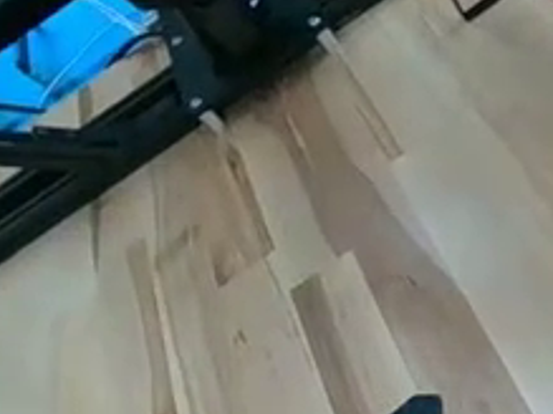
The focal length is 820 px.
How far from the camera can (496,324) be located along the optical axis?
0.391 meters

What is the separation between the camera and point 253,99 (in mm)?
656

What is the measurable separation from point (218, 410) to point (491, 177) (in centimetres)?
20.1

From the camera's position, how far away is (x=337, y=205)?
0.521 m

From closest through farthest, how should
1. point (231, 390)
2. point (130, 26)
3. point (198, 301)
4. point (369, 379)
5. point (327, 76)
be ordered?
point (369, 379), point (231, 390), point (198, 301), point (327, 76), point (130, 26)

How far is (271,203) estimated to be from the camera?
56.1 cm

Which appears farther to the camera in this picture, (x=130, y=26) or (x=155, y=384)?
(x=130, y=26)

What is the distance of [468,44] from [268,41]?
0.164 metres

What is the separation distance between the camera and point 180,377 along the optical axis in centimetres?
50.5

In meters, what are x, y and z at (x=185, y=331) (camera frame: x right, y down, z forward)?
(-0.053, 0.078, 0.529)

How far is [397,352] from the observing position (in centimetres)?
41.8

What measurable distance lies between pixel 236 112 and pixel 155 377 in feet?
0.743

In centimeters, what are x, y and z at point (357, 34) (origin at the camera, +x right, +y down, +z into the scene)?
(6.3, -12.9, 63.3)

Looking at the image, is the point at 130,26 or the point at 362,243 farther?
the point at 130,26

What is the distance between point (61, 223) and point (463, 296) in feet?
1.264

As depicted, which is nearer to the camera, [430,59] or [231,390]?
[231,390]

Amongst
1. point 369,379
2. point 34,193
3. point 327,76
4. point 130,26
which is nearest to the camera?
point 369,379

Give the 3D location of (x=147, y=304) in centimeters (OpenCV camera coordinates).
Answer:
(-8.1, 6.5, 57.0)

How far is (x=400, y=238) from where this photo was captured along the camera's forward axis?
47.0cm

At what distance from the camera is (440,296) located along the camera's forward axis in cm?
42.4

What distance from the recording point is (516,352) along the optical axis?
0.374 m

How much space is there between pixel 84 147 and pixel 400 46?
0.835 feet

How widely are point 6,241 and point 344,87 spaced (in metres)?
0.302
